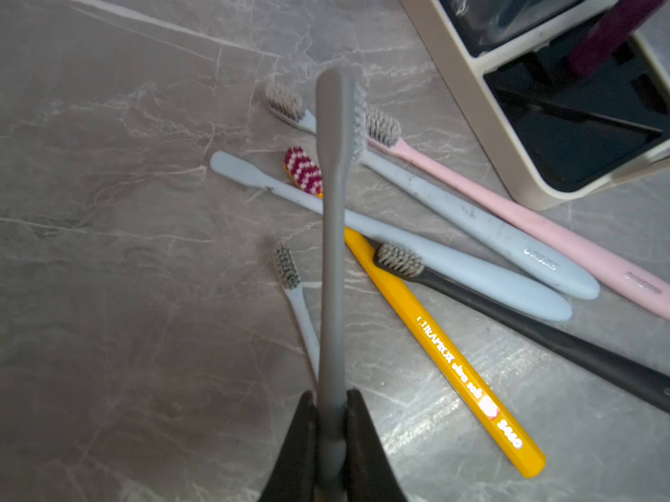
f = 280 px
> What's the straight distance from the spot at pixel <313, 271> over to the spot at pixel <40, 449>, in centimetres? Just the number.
15.3
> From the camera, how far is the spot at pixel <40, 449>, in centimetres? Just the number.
13.5
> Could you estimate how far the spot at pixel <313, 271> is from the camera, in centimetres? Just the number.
14.3
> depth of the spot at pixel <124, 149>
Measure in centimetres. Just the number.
14.6
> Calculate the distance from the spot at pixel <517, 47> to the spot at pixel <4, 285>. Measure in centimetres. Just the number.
27.5
